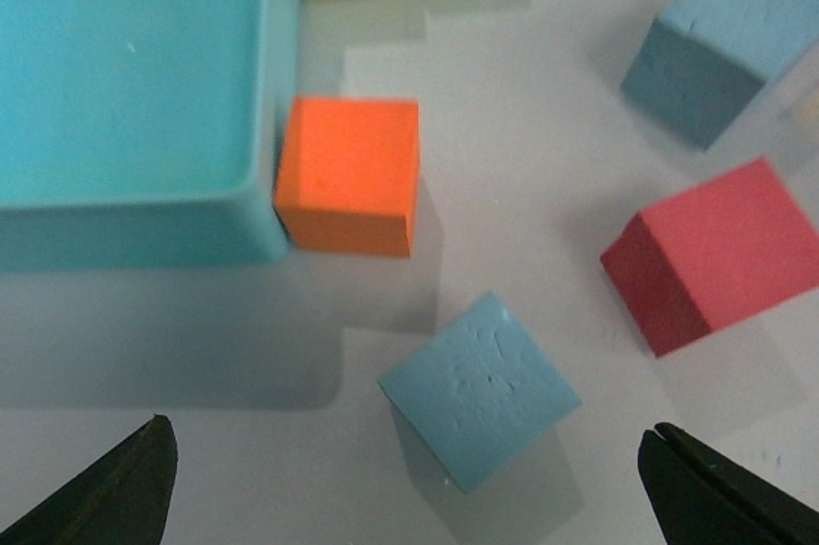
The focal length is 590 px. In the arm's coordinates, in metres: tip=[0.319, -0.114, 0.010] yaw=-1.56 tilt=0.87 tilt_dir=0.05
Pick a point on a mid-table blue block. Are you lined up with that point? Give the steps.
Mid-table blue block: at (724, 40)
Spot straight below the gripper: (379, 495)
Error right in the picture ≈ 0.155 m
Error up in the picture ≈ 0.194 m
Picture right, in the arm's axes = (cos(yaw), sin(yaw)) = (cos(-1.56), sin(-1.56)) = (0.011, -1.000)
Picture up, in the arm's axes = (-sin(yaw), cos(yaw)) = (1.000, 0.011)
Move = error right * picture right + error up * picture up = 0.155 * (0.011, -1.000) + 0.194 * (1.000, 0.011) = (0.196, -0.153) m
Goal = tip + move = (0.319, -0.114) + (0.196, -0.153) = (0.515, -0.267) m
Distance to move = sqrt(0.196^2 + (-0.153)^2) = 0.249 m
Lined up (within 0.02 m)? 0.249 >= 0.02, so no
